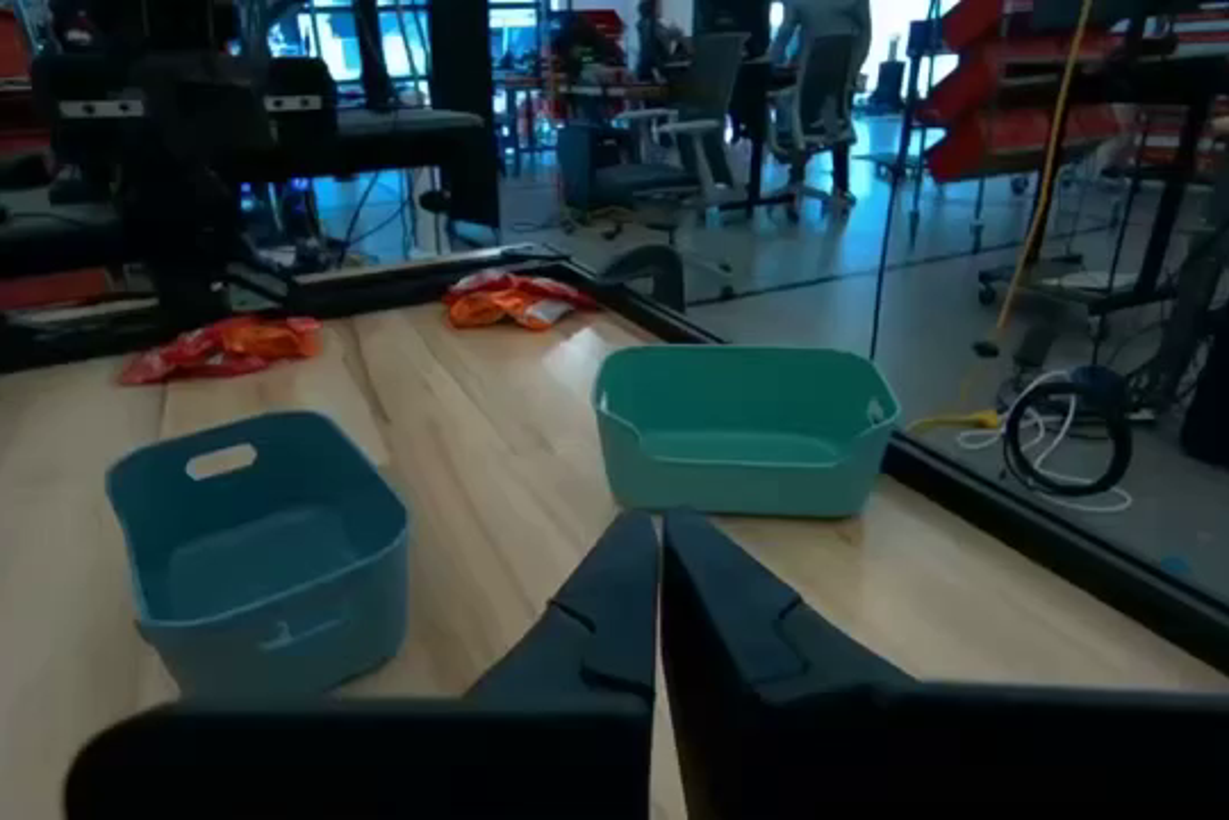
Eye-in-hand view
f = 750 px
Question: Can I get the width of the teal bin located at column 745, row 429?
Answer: Approximately 0.138 metres

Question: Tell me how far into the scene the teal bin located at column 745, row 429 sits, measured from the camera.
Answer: Approximately 0.458 metres

